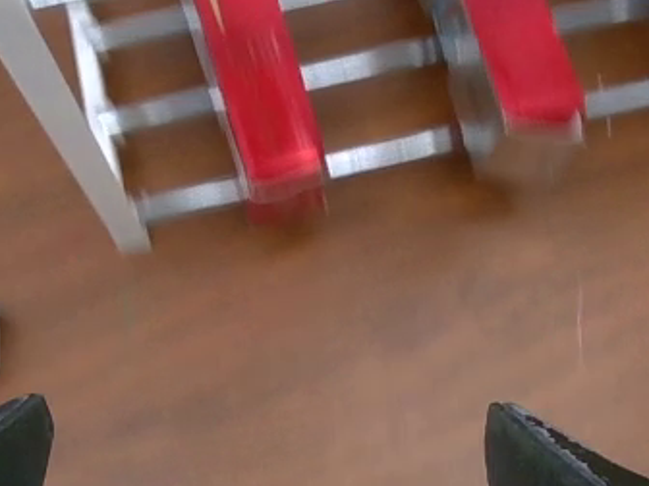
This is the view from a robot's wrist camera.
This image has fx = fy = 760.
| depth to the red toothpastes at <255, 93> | 0.358 m |
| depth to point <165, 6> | 0.476 m |
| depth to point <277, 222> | 0.417 m |
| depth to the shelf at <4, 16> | 0.240 m |
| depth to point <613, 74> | 0.454 m |
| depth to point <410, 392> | 0.379 m |
